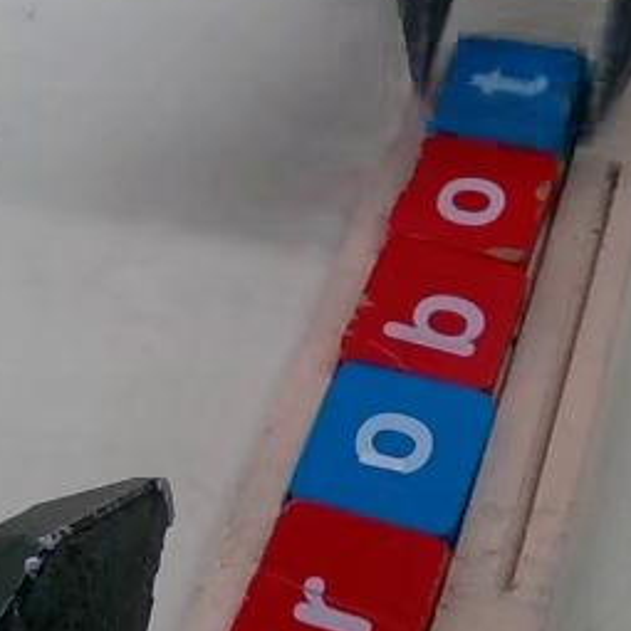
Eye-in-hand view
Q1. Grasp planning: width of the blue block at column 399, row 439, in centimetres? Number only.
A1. 3

